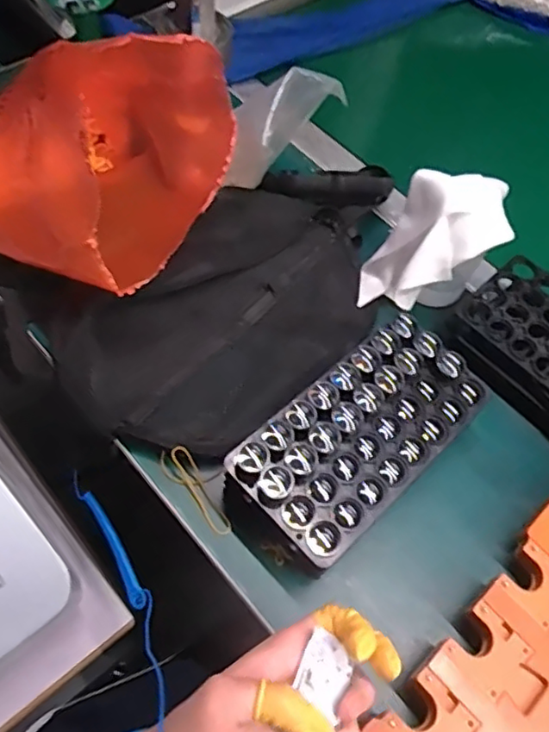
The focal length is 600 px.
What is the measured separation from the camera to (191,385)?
49.8 cm

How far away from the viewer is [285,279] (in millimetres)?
538

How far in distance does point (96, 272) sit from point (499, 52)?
72.0 centimetres

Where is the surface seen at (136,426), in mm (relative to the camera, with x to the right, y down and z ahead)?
(-107, 47, 465)

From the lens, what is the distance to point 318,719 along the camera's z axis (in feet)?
0.943

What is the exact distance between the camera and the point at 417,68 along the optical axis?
0.947 metres

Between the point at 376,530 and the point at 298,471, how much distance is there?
96 millimetres

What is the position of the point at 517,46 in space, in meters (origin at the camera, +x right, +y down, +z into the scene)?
(0.340, -0.446, 0.840)

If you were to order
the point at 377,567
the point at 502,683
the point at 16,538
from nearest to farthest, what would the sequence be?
the point at 502,683 < the point at 377,567 < the point at 16,538

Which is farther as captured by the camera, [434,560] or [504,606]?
[434,560]

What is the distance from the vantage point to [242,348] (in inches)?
20.34

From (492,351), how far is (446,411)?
0.088 meters

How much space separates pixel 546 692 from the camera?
0.382m

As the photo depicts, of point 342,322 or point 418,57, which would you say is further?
point 418,57

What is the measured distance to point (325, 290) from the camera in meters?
0.541

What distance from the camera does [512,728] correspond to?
1.215 ft

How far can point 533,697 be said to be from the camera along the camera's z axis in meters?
0.380

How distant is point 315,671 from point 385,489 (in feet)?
0.437

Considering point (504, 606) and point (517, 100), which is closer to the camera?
point (504, 606)

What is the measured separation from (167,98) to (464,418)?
42.5cm

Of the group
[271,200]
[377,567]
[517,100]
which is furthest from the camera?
[517,100]

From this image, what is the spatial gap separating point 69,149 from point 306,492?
0.343 m

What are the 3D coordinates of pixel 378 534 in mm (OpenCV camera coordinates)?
(80, 129, 459)
